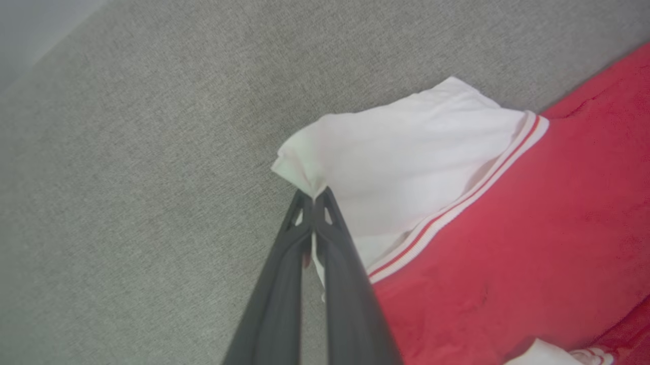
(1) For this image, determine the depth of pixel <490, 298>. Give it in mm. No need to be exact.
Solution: 167
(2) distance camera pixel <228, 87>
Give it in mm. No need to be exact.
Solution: 155
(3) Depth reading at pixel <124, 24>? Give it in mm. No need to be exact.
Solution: 156
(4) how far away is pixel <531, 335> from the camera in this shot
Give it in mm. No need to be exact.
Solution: 172
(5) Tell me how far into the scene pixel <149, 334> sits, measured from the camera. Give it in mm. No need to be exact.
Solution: 162
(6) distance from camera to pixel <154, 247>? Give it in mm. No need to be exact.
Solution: 159
